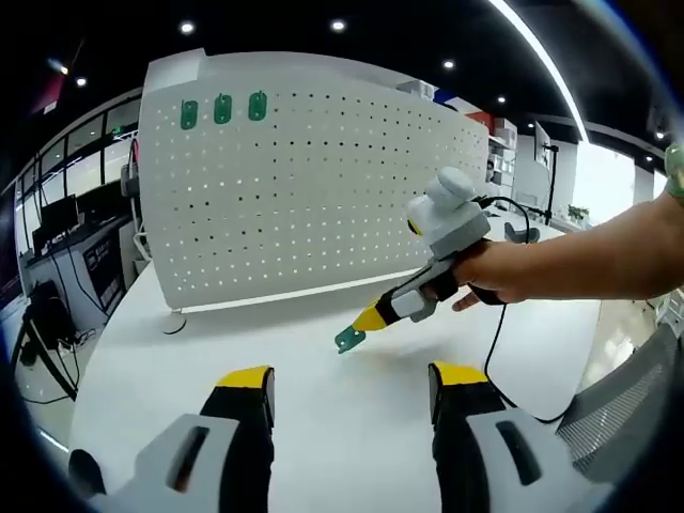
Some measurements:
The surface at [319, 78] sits 10.1 in from the camera.
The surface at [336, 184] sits 13.5 in from the camera.
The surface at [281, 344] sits 11.2 in from the camera.
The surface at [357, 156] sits 13.2 in from the camera.
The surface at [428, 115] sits 13.8 in from the camera.
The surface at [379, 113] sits 12.5 in from the camera.
